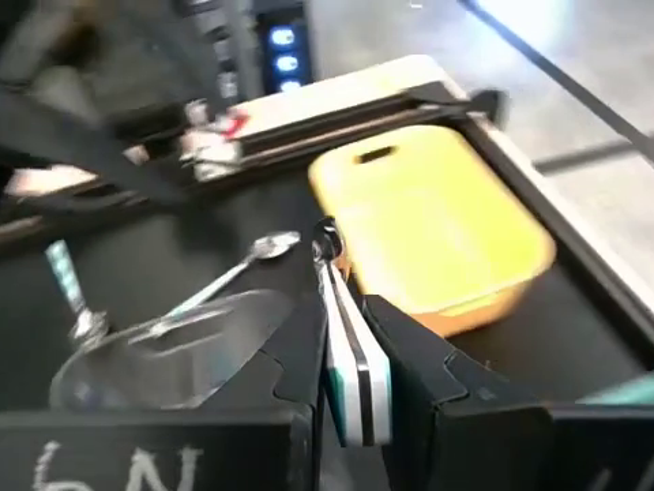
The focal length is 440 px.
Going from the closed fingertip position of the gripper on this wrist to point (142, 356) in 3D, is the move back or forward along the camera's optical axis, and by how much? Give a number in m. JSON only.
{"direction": "forward", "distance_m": 0.217}

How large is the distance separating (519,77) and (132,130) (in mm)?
2064

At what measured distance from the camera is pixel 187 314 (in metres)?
0.32

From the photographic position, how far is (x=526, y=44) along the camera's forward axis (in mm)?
2267

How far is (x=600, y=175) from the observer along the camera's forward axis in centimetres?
160.9

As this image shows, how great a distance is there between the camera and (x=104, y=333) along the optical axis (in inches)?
16.93

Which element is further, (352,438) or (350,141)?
(350,141)

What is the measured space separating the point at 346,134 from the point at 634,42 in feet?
7.46

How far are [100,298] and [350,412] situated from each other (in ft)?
1.53

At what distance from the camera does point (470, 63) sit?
7.245 feet

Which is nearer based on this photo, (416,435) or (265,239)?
(416,435)

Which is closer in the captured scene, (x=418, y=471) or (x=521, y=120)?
(x=418, y=471)

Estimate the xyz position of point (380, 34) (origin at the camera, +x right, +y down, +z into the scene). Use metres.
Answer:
(0.305, -1.203, 2.530)

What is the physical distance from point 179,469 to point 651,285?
1588 millimetres

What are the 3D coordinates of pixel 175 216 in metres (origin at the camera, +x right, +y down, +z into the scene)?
(-0.185, -0.036, 0.533)

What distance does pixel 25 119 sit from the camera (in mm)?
148

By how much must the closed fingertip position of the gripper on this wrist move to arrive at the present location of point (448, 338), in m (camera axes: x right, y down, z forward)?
(0.099, 0.063, 0.281)

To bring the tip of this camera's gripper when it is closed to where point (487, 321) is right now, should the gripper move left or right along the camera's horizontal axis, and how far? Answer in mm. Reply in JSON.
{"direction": "right", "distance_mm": 129}

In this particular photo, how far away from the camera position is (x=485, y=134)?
0.54m

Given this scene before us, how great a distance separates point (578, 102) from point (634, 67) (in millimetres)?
377

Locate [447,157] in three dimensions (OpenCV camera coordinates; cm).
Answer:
(12.0, -8.8, 44.9)

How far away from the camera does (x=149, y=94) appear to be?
17.83 inches

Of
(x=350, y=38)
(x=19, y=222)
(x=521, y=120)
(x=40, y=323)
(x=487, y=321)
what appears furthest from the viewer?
(x=350, y=38)

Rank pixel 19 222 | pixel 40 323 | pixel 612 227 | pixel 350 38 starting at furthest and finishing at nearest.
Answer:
pixel 350 38
pixel 612 227
pixel 19 222
pixel 40 323

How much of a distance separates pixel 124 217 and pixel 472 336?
0.42 metres

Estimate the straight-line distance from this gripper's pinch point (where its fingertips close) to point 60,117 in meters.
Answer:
0.13

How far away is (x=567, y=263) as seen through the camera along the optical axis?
42.1 cm
